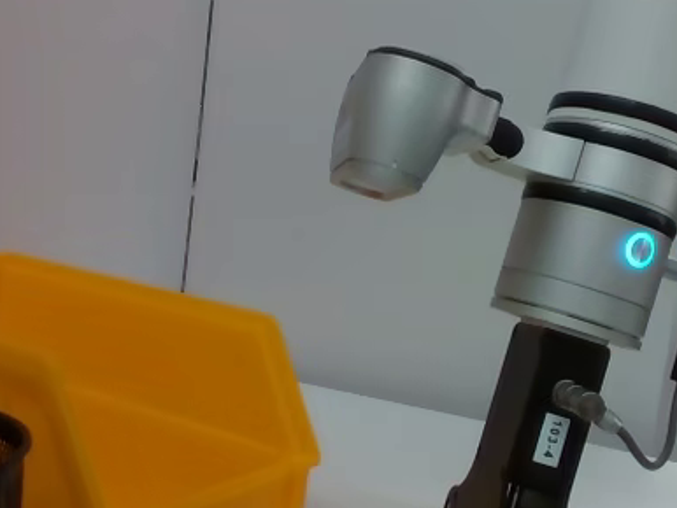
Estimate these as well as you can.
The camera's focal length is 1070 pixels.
Q1. Point (632, 403): less than 1 meter from camera? (Y/N)
A1. Y

Q2. Which one is closer up, point (235, 487) or point (7, 452)?
A2. Point (7, 452)

Q3. What is the distance between the camera and point (297, 134)? No need to be exact.
A3. 0.86 meters

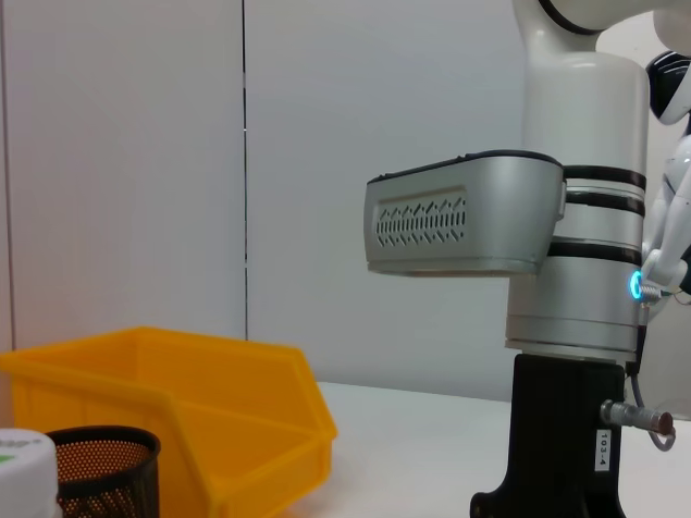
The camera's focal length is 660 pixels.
Q4. Point (594, 72): less than 0.22 meters from camera? (Y/N)
A4. N

Q5. Which one is closer up, point (106, 262) or point (241, 412)?
A5. Point (241, 412)

Q6. What is the distance between the camera and point (665, 111)? No need to be exact.
A6. 1.97 meters

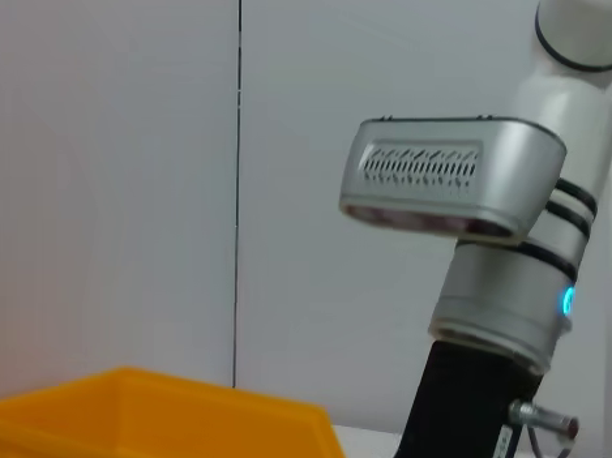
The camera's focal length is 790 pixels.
Q7. Point (167, 97): less than 1 meter from camera? (Y/N)
A7. Y

Q8. Which one is closer up, point (198, 390) or point (138, 82)?
A8. Point (198, 390)

Q9. What is the distance between the camera and point (264, 407)? No need to be exact.
A9. 0.54 meters

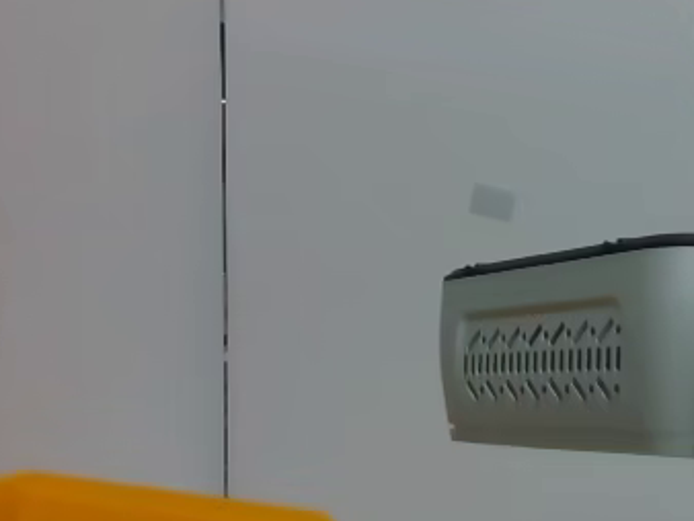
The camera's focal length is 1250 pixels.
Q10. Point (15, 39): less than 0.3 meters from camera? (Y/N)
A10. N

Q11. What is the distance between the camera and point (247, 296)? No need to be exact.
A11. 0.90 meters

